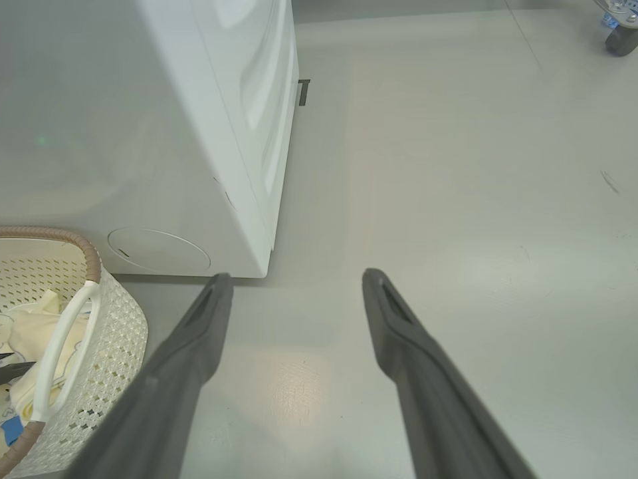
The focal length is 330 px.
the washing machine located at (246, 133) → the caster located at (625, 36) length (millimetres) ... 726
point (60, 449) → point (345, 404) length (millimetres) ... 253
point (615, 263) → point (514, 278) length (millimetres) ... 124
point (293, 64) → point (513, 178) length (millimetres) ... 388
the washing machine located at (246, 133) depth from viewpoint (millimetres) ... 294
distance from camera to the caster located at (625, 36) (millimetres) ... 587
point (293, 64) distance to camera (millimetres) ... 554
sensor-to-point (513, 178) distance (millimetres) ... 482
